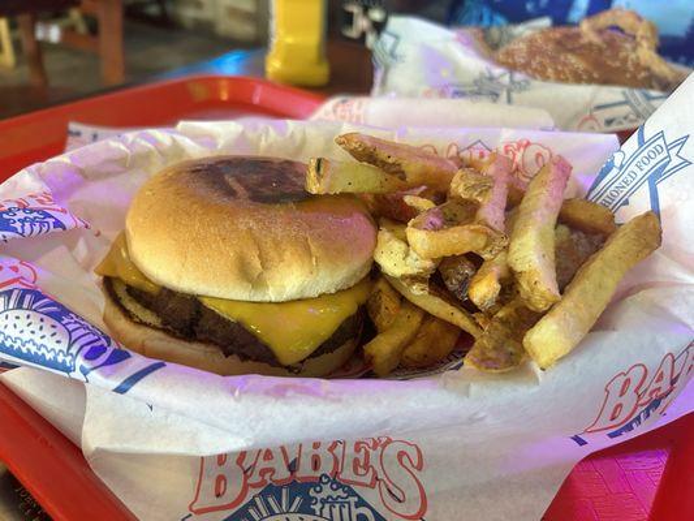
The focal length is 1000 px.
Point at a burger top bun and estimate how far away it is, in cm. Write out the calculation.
Location: (248, 232)
Endpoints: (128, 219), (373, 245)
Span in the image = √((373 − 128)² + (245 − 219)²) = 246 px
True span ≈ 10.4 cm
Distance = focal length × true span / span in the image = 1000 × 10.4 / 246 = 42.3 cm
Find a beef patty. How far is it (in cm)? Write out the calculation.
Location: (216, 324)
Endpoints: (110, 296), (357, 335)
Span in the image = √((357 − 110)² + (335 − 296)²) = 250 px
True span ≈ 10.2 cm
Distance = focal length × true span / span in the image = 1000 × 10.2 / 250 = 40.8 cm
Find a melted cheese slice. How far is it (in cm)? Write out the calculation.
Location: (262, 317)
Endpoints: (95, 270), (335, 330)
Span in the image = √((335 − 95)² + (330 − 270)²) = 247 px
True span ≈ 10.0 cm
Distance = focal length × true span / span in the image = 1000 × 10.0 / 247 = 40.5 cm
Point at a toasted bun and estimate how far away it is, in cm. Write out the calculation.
Location: (206, 351)
Endpoints: (110, 332), (336, 369)
Span in the image = √((336 − 110)² + (369 − 332)²) = 229 px
True span ≈ 9.3 cm
Distance = focal length × true span / span in the image = 1000 × 9.3 / 229 = 40.6 cm
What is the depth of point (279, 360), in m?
0.401
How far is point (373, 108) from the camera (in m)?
0.595
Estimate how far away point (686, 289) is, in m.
0.404
